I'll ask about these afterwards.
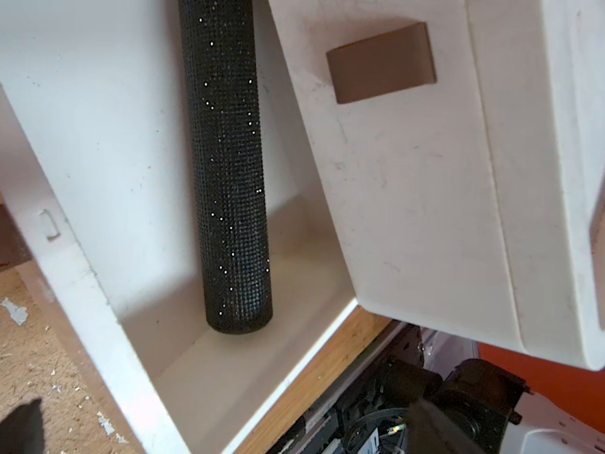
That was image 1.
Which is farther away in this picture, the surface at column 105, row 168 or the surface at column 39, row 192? The surface at column 105, row 168.
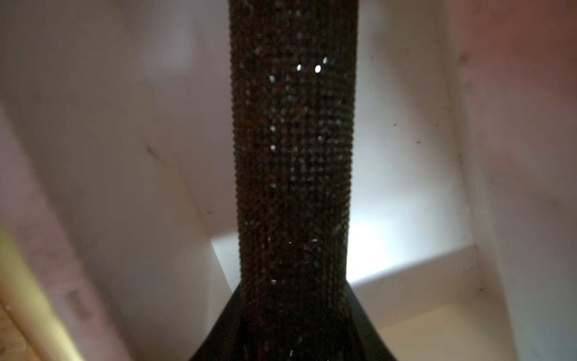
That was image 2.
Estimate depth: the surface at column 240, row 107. 6.0 centimetres.
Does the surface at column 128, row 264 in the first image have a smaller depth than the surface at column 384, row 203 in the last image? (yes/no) No.
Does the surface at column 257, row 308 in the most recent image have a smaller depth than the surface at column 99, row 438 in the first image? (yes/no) Yes.
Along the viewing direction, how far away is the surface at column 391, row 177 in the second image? 12.1 centimetres.
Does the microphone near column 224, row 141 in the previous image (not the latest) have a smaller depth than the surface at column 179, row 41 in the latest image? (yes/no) No.
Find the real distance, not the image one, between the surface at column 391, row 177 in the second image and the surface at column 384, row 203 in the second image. 1.6 centimetres.
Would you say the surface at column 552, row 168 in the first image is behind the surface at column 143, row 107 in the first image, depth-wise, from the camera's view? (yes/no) No.
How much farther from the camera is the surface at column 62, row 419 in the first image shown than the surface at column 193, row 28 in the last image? 15.4 centimetres.
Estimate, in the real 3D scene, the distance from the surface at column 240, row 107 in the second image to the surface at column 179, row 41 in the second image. 8.2 centimetres.
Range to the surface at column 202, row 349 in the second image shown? 5.1 centimetres.
